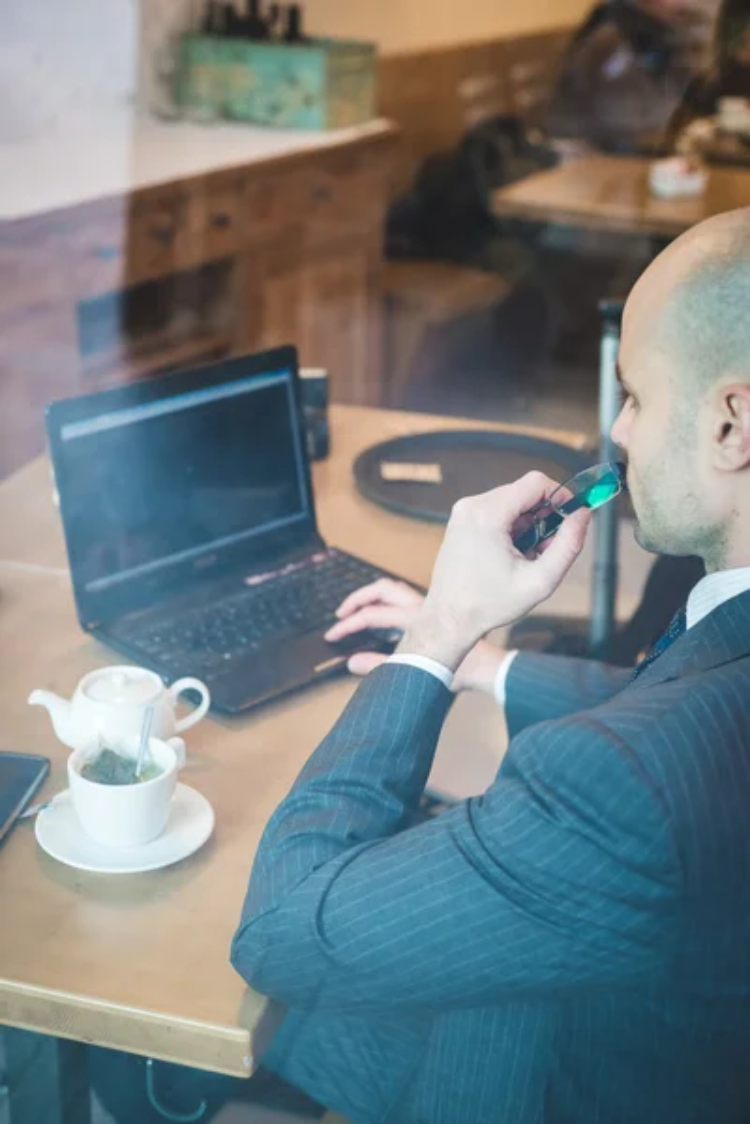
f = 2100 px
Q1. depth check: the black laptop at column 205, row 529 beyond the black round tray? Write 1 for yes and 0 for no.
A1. 0

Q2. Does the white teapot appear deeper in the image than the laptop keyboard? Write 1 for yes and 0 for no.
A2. 0

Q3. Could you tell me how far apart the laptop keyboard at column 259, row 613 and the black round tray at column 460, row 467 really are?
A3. 0.50 m.

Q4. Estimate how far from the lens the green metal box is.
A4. 4.30 m.

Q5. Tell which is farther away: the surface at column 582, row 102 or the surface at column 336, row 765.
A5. The surface at column 582, row 102.

